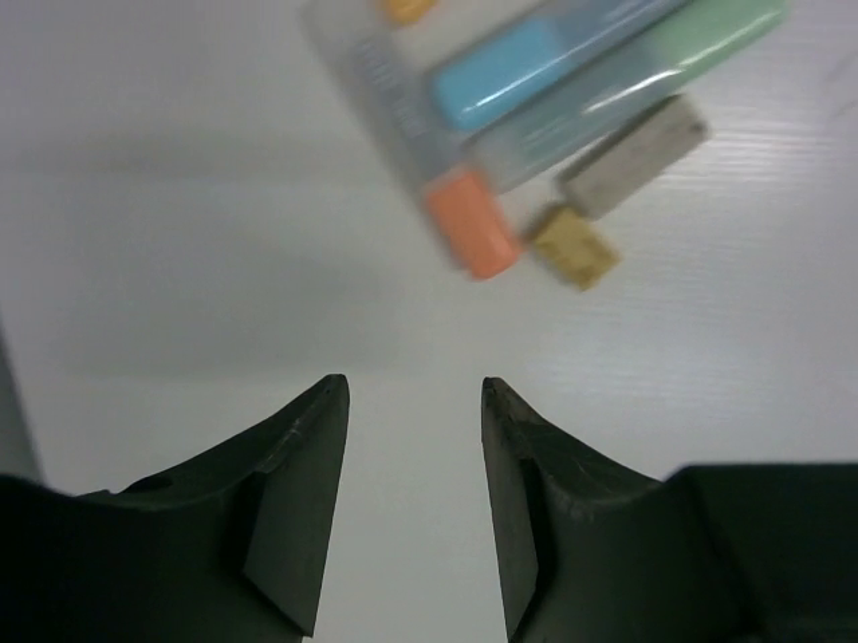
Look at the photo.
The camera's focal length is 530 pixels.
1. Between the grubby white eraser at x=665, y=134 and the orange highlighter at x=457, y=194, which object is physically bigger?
orange highlighter
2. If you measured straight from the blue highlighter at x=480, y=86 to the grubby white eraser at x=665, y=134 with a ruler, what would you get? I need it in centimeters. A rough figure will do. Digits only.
7
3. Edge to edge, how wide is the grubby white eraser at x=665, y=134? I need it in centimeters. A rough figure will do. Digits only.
2
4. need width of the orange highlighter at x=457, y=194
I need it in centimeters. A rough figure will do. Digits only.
2
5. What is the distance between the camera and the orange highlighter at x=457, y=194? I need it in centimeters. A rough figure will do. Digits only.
20
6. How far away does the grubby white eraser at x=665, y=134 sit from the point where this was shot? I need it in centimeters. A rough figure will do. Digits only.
20
